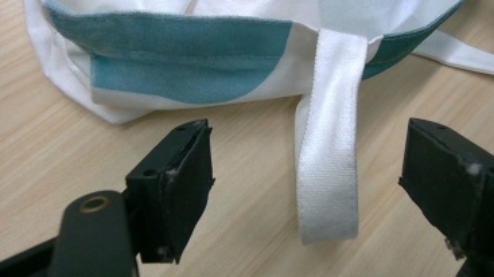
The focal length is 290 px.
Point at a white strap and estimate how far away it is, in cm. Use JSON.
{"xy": [326, 113], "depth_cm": 11.7}
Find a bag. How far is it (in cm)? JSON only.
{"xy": [171, 31], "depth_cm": 11.8}
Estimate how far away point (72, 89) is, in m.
0.17
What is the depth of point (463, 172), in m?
0.07
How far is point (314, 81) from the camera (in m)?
0.12
